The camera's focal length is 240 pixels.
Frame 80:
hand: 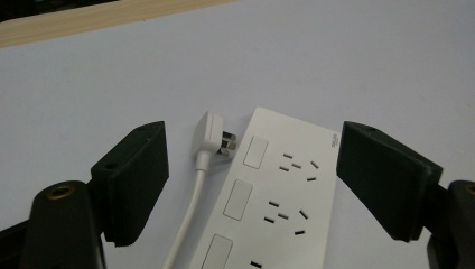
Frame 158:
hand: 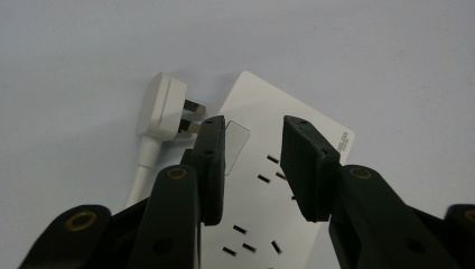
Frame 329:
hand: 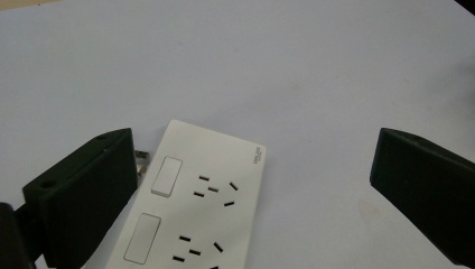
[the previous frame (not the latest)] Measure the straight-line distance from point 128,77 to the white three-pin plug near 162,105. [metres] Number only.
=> 0.053
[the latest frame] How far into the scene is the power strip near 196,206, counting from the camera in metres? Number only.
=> 0.175
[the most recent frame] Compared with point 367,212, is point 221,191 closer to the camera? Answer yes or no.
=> yes
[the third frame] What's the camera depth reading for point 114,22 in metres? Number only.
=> 0.274
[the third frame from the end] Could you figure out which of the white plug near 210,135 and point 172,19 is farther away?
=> point 172,19
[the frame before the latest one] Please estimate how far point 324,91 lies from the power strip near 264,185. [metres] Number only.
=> 0.093
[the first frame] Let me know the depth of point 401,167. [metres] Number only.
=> 0.076
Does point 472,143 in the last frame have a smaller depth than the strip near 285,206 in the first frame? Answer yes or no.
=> no
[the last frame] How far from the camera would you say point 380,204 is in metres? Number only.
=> 0.225
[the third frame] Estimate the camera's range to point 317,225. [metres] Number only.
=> 0.207
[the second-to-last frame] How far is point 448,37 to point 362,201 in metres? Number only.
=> 0.242
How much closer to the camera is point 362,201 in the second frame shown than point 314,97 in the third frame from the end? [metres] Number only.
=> 0.216
